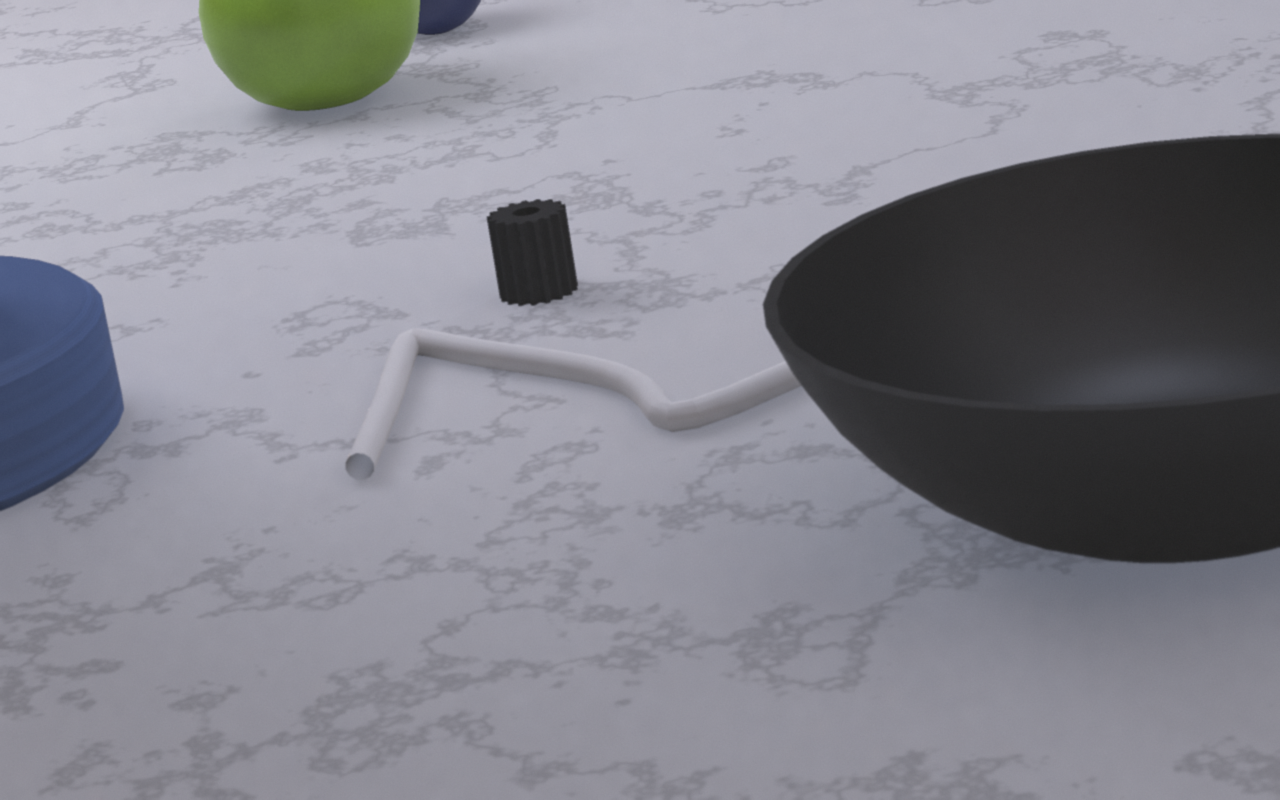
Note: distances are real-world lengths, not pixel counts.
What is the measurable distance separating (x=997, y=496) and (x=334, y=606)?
0.15 m

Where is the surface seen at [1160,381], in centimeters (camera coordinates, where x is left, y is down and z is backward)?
(-11.7, -0.4, -79.3)

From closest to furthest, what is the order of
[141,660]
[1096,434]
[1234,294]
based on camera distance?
[1096,434] < [141,660] < [1234,294]

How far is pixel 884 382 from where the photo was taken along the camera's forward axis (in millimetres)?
770

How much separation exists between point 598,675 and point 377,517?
0.379ft

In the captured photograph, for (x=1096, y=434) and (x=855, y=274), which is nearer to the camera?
(x=1096, y=434)

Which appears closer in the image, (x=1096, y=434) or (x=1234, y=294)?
(x=1096, y=434)

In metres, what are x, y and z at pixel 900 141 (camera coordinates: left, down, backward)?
(-0.076, -0.075, -1.027)

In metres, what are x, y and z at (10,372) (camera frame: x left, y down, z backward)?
(0.150, -0.007, -0.837)

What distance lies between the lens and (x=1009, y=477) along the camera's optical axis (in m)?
0.68

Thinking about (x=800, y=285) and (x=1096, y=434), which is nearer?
(x=1096, y=434)

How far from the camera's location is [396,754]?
2.241 ft

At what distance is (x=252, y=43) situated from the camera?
1125 millimetres

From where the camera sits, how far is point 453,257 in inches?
38.70

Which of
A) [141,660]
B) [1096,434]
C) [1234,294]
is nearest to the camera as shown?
[1096,434]

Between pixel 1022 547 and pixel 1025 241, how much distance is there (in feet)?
0.32

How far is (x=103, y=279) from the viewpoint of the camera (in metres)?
1.01

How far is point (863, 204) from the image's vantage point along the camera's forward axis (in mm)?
974

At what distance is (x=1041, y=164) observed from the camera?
0.81 meters

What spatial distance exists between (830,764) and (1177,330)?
7.49 inches

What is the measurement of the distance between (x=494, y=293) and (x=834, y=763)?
1.047 ft

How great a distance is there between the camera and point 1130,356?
2.616 feet

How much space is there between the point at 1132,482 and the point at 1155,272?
0.479ft
